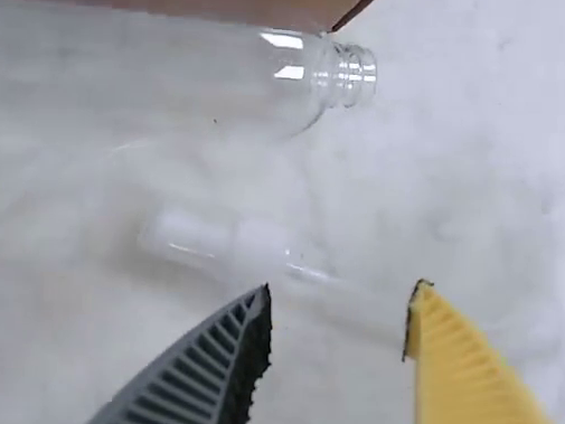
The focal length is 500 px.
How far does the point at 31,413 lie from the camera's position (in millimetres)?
147

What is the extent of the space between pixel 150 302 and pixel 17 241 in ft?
0.138

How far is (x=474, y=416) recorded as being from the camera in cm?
8.5

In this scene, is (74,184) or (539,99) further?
(539,99)

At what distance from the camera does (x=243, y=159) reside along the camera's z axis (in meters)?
0.180

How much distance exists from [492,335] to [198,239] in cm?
12.9

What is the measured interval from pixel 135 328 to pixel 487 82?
180 millimetres

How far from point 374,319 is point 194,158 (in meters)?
0.089

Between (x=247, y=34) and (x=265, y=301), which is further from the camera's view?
(x=247, y=34)

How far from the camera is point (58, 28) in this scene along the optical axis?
0.544ft

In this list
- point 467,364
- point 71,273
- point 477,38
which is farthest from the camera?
point 477,38

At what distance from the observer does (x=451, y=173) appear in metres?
0.211

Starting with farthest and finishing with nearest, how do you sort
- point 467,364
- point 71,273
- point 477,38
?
point 477,38, point 71,273, point 467,364

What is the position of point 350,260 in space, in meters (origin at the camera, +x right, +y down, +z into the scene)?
(0.026, 0.018, 0.189)

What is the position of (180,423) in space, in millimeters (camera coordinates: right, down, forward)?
(-17, 36, 87)

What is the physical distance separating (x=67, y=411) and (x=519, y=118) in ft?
0.703

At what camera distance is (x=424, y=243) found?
20.1cm

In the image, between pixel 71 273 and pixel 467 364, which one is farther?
pixel 71 273

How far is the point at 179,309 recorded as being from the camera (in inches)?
6.48

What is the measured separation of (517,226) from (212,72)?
0.146 meters

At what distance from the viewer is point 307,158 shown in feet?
0.620

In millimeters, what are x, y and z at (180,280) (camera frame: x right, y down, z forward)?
(-33, 22, 166)

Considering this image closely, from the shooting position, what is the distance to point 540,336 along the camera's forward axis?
0.216 m
